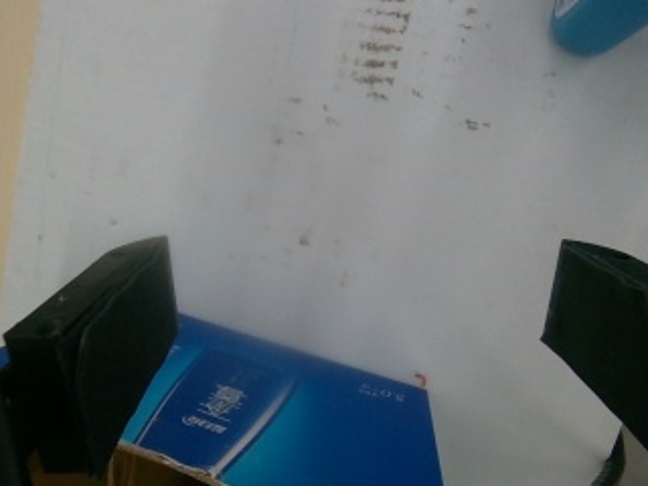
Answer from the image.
When the spot at <235, 33> and the spot at <644, 393> are compared by camera distance, the farther is the spot at <235, 33>.
The spot at <41, 227> appears at a camera distance of 14.2 inches.
distance from the spot at <644, 393> to the spot at <102, 250> is roughly 14.5 inches
